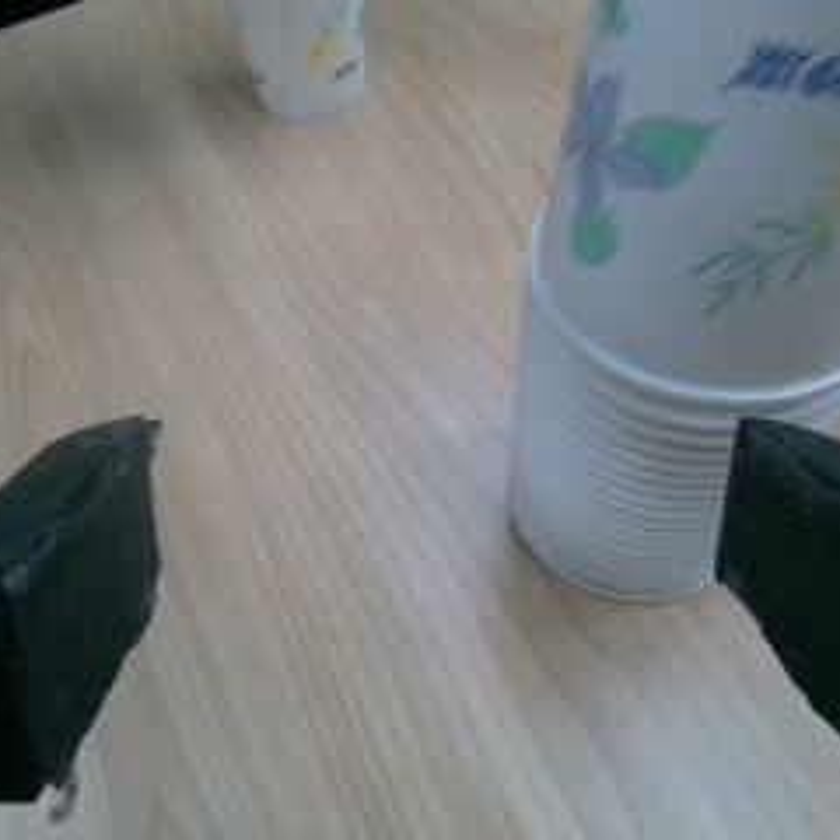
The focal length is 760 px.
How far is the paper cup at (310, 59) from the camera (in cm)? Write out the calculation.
Real span: about 5.2 cm
Endpoints: (246, 59), (362, 59)
Apparent span = 362 - 246 = 116 px
Depth = focal length * real span / apparent span = 760 * 5.2 / 116 = 34.1 cm
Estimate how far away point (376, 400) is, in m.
0.27
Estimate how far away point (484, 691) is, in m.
0.21
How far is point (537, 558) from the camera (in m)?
0.23
